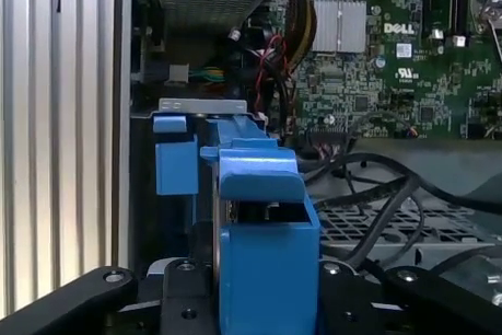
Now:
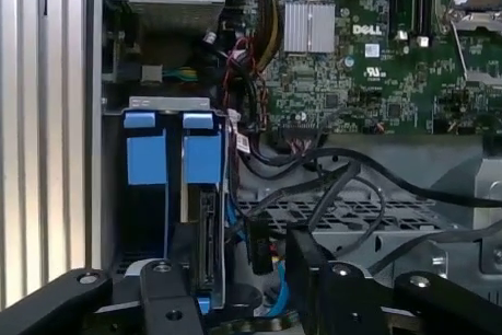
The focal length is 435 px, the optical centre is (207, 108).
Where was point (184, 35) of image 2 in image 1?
[207, 33]
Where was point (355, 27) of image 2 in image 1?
[387, 26]
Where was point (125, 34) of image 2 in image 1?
[152, 30]
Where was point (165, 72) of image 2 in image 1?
[192, 72]
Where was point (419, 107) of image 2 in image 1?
[453, 111]
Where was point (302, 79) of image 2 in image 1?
[330, 80]
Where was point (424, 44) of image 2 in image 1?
[461, 43]
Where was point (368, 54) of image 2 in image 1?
[399, 54]
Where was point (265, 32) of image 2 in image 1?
[298, 29]
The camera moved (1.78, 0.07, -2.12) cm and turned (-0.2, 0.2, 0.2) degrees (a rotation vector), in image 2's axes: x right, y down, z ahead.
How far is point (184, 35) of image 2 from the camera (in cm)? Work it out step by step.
Match in image 1: (207, 33)
Lens distortion: small
With the camera's turn undone = (207, 33) rotated by (0.2, -0.2, -0.2) degrees = (205, 31)
Parallax in x = 205 - 184 = 21 px
Pixels from centre = 205 - 207 = -2 px
Depth = (focal length * move right - pixels from centre * move ahead) / parallax = (435 * 1.78 - (-2) * (-2.12)) / 21 = (774.3 - 4.24) / 21 = 770.06 / 21 = 36.7 cm
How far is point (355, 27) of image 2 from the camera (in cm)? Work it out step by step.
Match in image 1: (387, 26)
Lens distortion: small
With the camera's turn undone = (387, 26) rotated by (0.2, -0.2, -0.2) degrees = (385, 24)
Parallax in x = 385 - 355 = 30 px
Pixels from centre = 385 - 207 = 178 px
Depth = (focal length * move right - pixels from centre * move ahead) / parallax = (435 * 1.78 - 178 * (-2.12)) / 30 = (774.3 - (-377.36)) / 30 = 1151.66 / 30 = 38.4 cm
